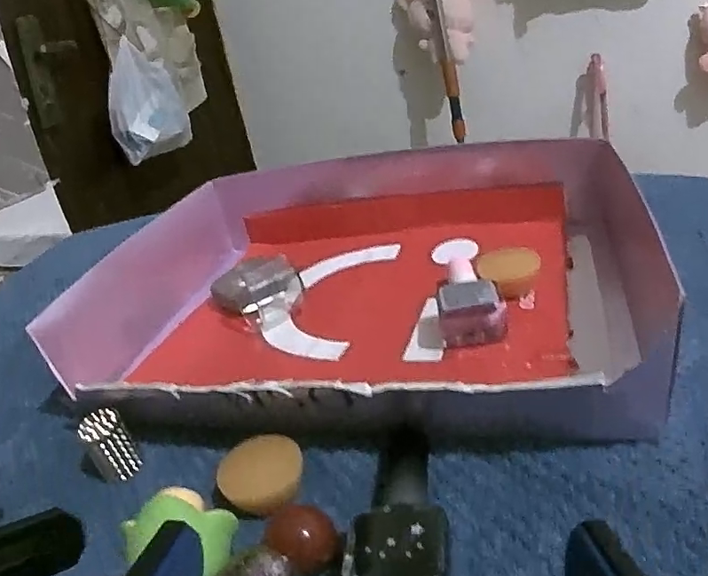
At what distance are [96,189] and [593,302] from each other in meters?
1.095

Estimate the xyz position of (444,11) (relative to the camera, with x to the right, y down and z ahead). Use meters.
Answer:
(0.215, -0.711, 1.246)

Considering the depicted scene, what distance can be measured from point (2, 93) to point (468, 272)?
0.939 m

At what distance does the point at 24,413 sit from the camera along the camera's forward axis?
323 mm

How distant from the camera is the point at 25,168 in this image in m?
0.871

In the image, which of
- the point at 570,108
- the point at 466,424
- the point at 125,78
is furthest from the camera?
the point at 570,108

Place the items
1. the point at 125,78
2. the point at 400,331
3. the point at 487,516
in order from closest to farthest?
the point at 487,516 → the point at 400,331 → the point at 125,78

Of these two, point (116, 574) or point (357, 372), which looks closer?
point (116, 574)

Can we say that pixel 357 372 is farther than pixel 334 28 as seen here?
No

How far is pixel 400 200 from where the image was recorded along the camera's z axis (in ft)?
1.317

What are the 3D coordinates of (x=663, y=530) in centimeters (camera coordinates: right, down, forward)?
(10.9, 8.1, 15.5)

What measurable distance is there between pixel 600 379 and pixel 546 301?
0.122 m

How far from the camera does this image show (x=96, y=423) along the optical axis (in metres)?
0.243

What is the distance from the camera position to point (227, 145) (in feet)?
5.267

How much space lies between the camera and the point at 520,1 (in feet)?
4.108

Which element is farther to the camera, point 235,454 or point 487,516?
point 235,454

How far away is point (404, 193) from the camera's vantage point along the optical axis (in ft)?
1.322

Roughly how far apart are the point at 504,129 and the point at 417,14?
40.4 centimetres

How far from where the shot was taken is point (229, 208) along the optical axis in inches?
17.67

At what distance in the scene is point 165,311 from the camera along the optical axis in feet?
1.234

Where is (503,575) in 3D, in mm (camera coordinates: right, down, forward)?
(50, 95, 159)

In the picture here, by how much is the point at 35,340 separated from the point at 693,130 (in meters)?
1.549

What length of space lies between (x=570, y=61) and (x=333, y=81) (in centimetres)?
67.5
